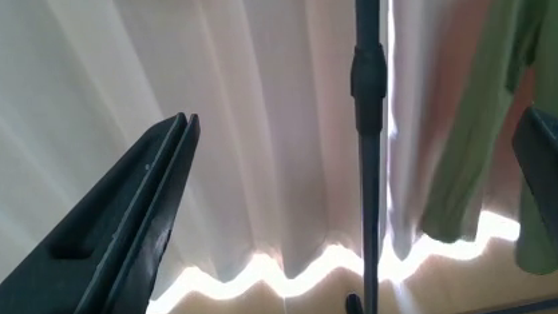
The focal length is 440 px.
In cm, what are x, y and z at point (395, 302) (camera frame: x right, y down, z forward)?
(27.2, 34.1, 101.7)

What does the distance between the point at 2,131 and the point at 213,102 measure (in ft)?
1.119

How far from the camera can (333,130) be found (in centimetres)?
83.9

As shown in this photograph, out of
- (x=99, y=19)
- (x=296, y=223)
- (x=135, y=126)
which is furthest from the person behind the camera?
(x=296, y=223)

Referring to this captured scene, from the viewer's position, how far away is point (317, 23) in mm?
683

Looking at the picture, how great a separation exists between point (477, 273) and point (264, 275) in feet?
1.708

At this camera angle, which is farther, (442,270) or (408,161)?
(442,270)

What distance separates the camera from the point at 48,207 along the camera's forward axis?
89.2cm

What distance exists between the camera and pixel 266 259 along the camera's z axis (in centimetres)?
111.4

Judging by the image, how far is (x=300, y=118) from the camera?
0.807 m

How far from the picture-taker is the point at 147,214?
0.367 ft

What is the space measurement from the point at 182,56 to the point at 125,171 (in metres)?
0.595

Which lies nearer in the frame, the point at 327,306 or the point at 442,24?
the point at 442,24

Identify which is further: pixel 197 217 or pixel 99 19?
pixel 197 217

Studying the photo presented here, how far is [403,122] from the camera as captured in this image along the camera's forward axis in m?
0.771

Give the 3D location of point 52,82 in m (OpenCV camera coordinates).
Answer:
(-0.346, -0.116, 0.708)

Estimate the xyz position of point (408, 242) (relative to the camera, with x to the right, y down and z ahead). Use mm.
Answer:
(311, 205, 1039)

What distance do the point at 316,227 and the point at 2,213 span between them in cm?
63.6

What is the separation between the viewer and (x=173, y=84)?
0.711m

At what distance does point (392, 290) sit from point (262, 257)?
326mm

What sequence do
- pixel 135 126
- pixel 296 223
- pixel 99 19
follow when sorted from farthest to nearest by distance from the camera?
pixel 296 223 > pixel 135 126 > pixel 99 19

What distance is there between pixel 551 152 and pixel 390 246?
0.981 metres

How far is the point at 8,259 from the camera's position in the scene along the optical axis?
1020mm
